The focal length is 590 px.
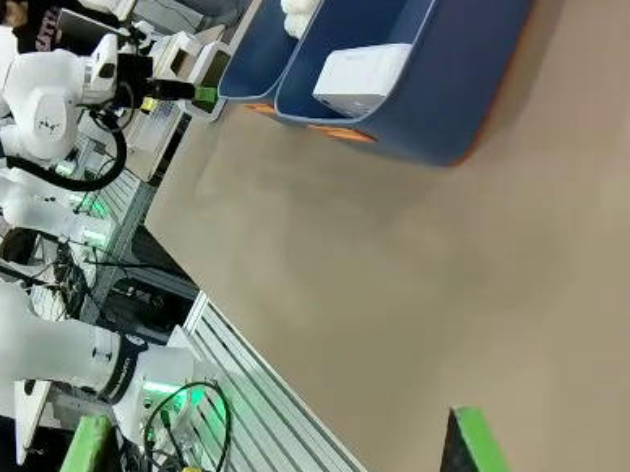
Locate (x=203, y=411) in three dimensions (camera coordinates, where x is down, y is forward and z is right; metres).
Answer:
(0.300, 0.964, -0.188)

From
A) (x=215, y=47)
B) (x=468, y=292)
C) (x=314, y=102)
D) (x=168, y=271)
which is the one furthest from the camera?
(x=168, y=271)

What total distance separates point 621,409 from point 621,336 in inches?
1.62

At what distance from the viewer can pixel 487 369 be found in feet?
1.201

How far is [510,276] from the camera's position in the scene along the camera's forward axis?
381mm

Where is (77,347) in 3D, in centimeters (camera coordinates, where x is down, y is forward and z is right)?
(19.1, 94.1, -40.7)

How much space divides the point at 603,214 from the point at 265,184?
18.92 inches

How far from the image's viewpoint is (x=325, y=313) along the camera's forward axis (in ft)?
1.748

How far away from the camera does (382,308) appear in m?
0.474

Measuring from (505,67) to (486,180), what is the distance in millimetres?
102

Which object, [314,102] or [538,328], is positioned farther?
[314,102]

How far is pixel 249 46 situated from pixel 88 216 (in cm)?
199.2

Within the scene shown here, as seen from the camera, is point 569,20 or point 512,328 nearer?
point 512,328

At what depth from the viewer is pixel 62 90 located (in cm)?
81.4

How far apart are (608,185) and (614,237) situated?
0.122 ft

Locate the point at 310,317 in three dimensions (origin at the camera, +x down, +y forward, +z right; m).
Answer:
(0.076, 0.550, -0.003)

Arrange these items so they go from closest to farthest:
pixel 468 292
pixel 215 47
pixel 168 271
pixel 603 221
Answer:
pixel 603 221 → pixel 468 292 → pixel 215 47 → pixel 168 271

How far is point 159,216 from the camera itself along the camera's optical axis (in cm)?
107.3

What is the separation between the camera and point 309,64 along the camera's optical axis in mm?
576

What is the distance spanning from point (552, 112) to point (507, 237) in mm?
100

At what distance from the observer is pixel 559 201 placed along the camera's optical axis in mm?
371

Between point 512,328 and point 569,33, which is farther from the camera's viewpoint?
point 569,33

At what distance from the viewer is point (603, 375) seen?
29.8cm
